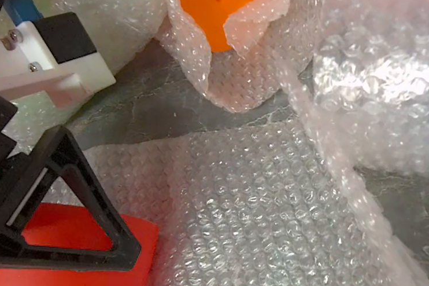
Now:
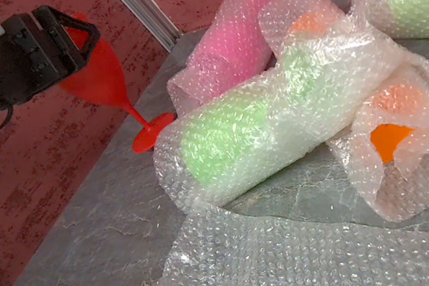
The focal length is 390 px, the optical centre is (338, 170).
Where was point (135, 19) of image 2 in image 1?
out of view
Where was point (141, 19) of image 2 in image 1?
out of view
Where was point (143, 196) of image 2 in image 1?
out of view
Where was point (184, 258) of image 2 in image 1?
out of view
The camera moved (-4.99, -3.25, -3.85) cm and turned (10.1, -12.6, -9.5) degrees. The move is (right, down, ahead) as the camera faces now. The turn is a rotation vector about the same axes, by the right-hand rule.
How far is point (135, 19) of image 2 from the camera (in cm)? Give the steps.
Same point in image 1: out of view, so can't triangulate
Depth ≈ 80.9 cm
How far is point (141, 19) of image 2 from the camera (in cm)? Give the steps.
Same point in image 1: out of view, so can't triangulate
Depth ≈ 81.2 cm
